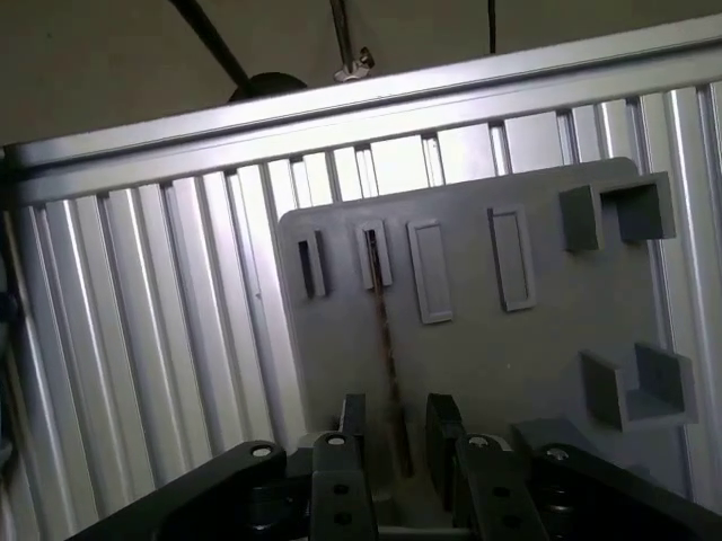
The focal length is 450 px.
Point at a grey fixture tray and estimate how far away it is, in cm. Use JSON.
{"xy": [514, 273], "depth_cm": 24.8}
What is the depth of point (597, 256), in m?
0.253
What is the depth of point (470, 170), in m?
0.258
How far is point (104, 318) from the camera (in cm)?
27.0
